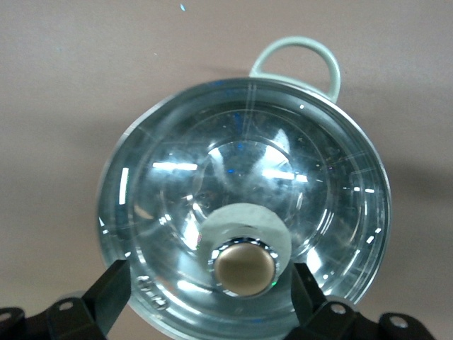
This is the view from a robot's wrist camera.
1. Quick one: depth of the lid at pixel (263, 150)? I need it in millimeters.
299
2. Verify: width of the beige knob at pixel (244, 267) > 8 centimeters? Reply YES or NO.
NO.
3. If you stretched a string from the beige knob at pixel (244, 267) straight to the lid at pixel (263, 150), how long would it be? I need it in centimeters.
16
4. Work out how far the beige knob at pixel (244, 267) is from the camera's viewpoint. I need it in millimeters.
164
